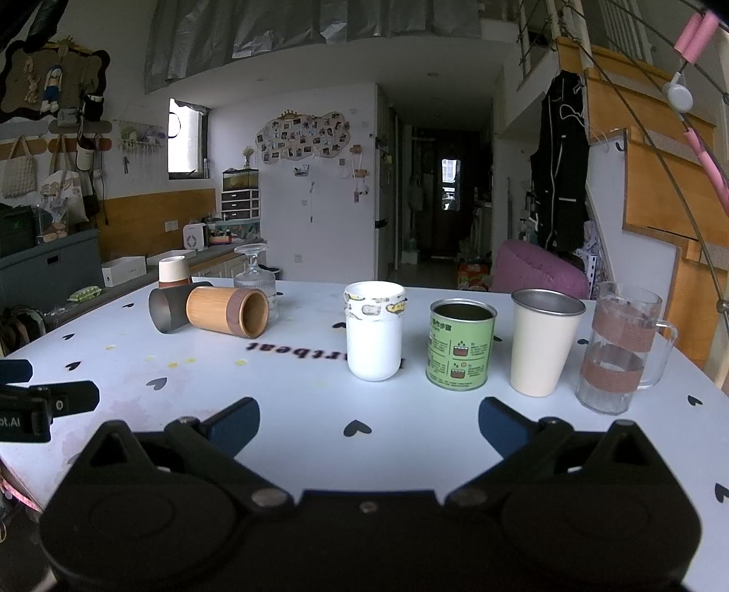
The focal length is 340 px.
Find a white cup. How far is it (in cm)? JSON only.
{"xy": [373, 305], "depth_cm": 32.1}
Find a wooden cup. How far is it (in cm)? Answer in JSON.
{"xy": [233, 311], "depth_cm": 42.4}
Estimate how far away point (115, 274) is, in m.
1.526
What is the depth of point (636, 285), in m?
0.572
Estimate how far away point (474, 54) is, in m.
1.626
